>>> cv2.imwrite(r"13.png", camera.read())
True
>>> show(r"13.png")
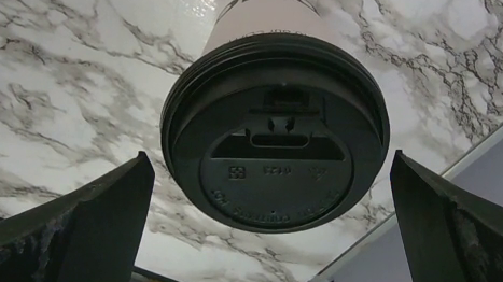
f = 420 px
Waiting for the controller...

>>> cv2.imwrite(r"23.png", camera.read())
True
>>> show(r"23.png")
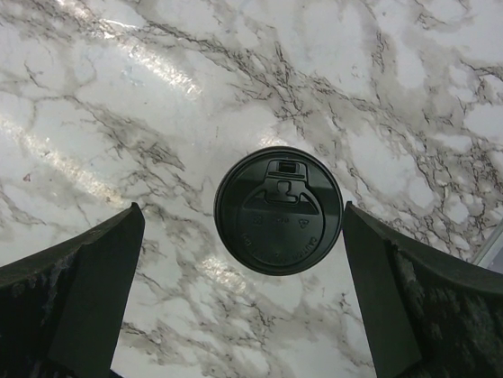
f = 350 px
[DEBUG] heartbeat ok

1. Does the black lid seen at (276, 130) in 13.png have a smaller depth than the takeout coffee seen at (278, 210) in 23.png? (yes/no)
yes
